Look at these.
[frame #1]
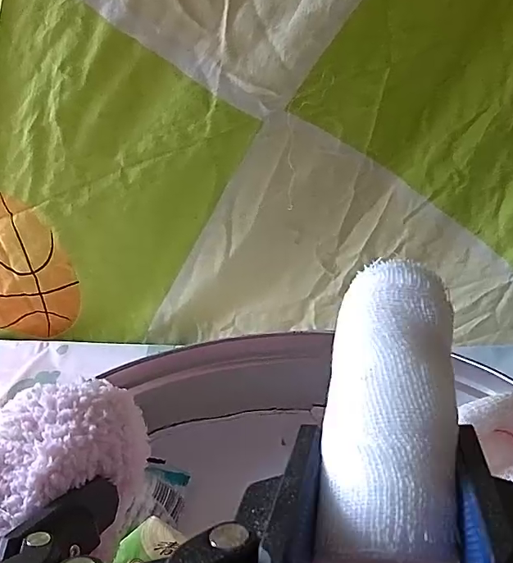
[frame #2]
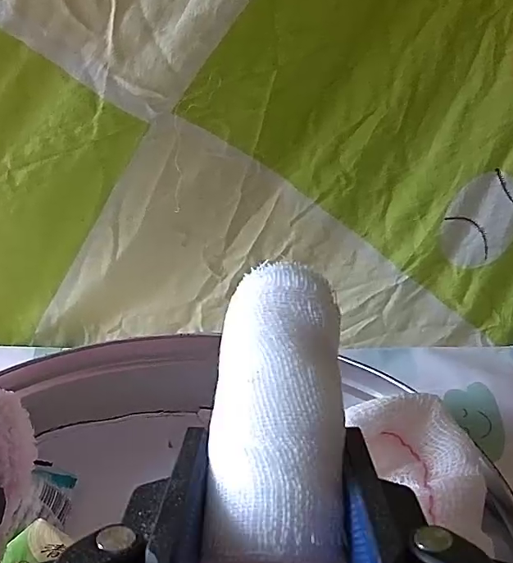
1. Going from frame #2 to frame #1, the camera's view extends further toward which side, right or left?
left
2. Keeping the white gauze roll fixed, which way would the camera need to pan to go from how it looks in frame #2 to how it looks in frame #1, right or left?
left
